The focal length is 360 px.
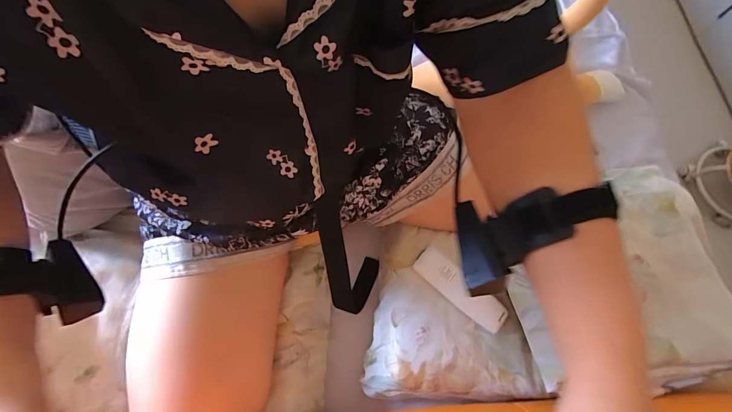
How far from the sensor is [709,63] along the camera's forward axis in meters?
1.57

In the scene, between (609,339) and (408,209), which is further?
(408,209)

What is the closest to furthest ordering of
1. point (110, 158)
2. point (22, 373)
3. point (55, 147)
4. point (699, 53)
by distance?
1. point (22, 373)
2. point (110, 158)
3. point (55, 147)
4. point (699, 53)

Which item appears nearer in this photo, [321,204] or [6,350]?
[6,350]

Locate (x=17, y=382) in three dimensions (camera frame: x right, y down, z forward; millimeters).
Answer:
(-219, 111, 224)

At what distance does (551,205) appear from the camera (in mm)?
232

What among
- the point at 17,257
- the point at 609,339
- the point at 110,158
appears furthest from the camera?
the point at 110,158

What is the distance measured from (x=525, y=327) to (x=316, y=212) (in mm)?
320

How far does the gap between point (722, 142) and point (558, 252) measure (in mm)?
1704

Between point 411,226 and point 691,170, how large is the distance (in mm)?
1414

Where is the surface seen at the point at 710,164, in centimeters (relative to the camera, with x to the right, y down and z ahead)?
(126.5, -15.4, 131.0)

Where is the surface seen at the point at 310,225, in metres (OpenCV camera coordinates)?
(-0.074, 0.025, 0.473)

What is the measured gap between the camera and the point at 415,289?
550 mm

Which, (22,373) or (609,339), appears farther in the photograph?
(22,373)

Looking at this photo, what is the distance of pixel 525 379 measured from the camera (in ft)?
1.64

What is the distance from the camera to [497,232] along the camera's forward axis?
26.6 centimetres

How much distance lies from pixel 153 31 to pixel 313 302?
0.45 m

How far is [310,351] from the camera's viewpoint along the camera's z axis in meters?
0.54

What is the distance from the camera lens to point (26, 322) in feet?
0.83

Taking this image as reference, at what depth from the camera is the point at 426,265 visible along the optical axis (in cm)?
55.9

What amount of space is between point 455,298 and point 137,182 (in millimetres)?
444

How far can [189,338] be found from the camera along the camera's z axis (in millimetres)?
424

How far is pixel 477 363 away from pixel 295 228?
321mm
